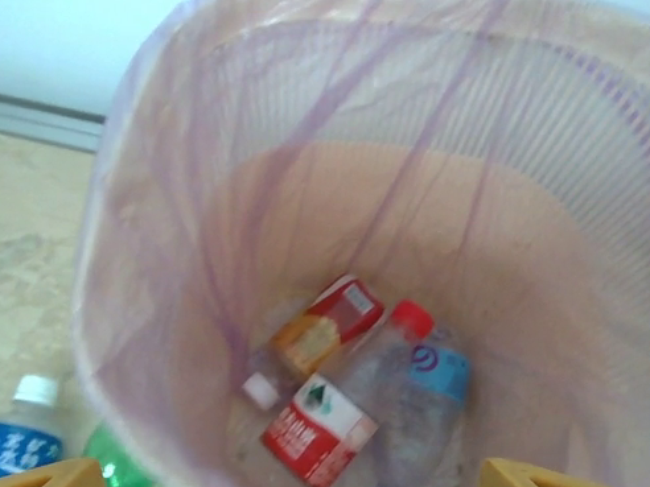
If a person carried the binned bottles at column 395, row 378 to the pink liner at column 116, row 246, would they be moving it farther from the camera or closer to the camera? Answer in JSON.
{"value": "closer"}
To bring the binned bottles at column 395, row 378 to the pink liner at column 116, row 246, should the robot move it toward the left or the right side of the image? Answer in JSON.
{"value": "left"}
Looking at the frame, which way is the pink liner at column 116, row 246 from the binned bottles at column 395, row 378, up or down? Answer in JSON.
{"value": "up"}
